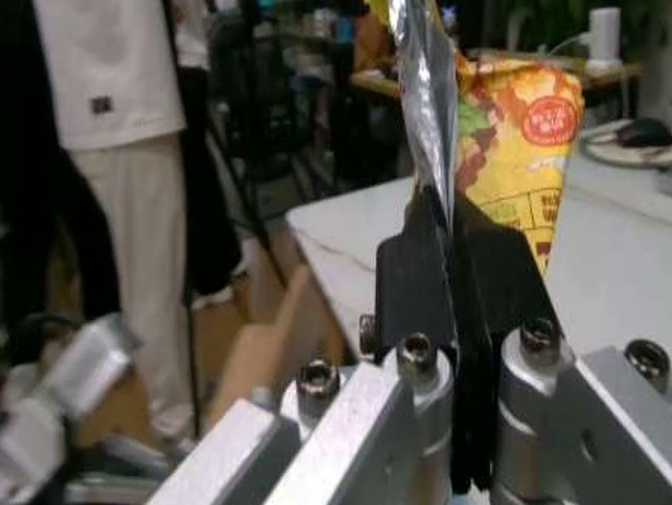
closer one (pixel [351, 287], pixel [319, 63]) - Pixel [351, 287].
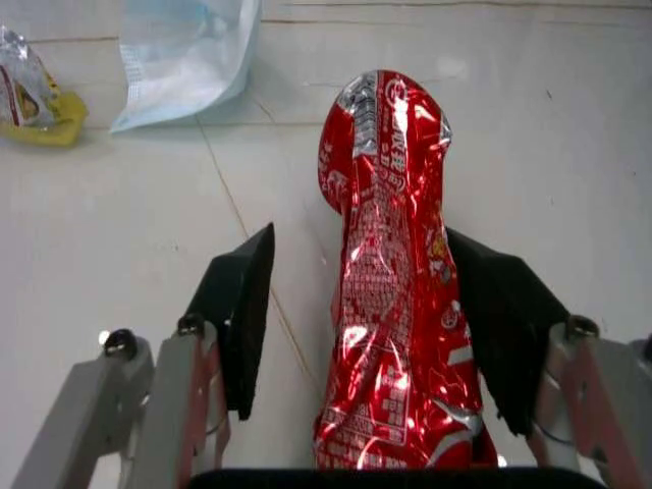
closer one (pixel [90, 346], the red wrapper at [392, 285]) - The red wrapper at [392, 285].
